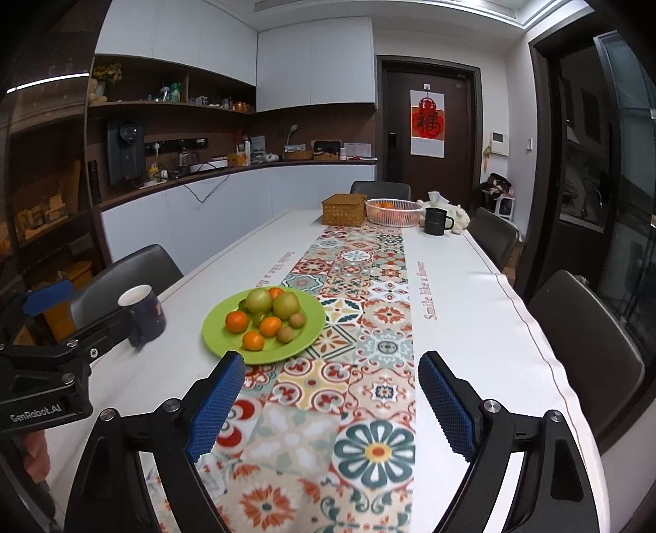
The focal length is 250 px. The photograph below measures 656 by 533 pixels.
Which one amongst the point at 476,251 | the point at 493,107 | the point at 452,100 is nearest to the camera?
the point at 476,251

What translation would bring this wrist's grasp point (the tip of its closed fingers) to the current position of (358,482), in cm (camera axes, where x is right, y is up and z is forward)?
(2.6, -16.9, 7.0)

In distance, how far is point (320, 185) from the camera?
197.3 cm

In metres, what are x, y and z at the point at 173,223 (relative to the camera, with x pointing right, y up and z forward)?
(-0.795, 0.297, 1.067)

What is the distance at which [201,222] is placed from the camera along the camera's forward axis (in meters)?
1.268

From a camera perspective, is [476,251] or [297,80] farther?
[297,80]

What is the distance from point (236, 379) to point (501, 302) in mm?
579

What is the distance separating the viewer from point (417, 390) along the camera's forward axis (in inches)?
12.08

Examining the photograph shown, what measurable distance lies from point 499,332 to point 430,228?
59.1cm

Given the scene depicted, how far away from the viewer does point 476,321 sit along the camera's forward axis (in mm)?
434

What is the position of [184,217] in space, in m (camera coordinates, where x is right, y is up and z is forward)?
(-0.775, 0.341, 1.135)

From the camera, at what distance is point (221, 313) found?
44.4 cm

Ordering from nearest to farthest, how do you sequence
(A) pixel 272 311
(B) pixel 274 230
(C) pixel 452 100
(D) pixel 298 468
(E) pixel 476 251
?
(D) pixel 298 468, (A) pixel 272 311, (E) pixel 476 251, (B) pixel 274 230, (C) pixel 452 100

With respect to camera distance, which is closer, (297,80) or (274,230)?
(274,230)

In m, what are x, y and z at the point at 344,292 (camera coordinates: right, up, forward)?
(0.027, -0.022, 0.541)

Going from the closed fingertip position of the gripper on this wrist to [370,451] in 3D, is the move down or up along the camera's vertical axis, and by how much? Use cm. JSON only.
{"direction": "down", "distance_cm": 15.1}

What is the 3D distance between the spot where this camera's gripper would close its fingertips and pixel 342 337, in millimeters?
290

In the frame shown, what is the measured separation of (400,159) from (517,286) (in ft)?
5.151

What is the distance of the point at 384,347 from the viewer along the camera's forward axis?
0.388 meters

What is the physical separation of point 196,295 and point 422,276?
55.3 centimetres

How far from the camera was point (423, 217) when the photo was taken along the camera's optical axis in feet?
3.304

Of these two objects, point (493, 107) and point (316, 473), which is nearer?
point (316, 473)

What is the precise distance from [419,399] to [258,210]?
6.096 feet

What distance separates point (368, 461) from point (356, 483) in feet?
0.098

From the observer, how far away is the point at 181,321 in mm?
446

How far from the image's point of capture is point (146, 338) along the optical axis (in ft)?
1.223

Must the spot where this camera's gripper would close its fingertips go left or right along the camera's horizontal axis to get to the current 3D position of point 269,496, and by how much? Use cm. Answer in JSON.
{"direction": "left", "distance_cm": 6.4}
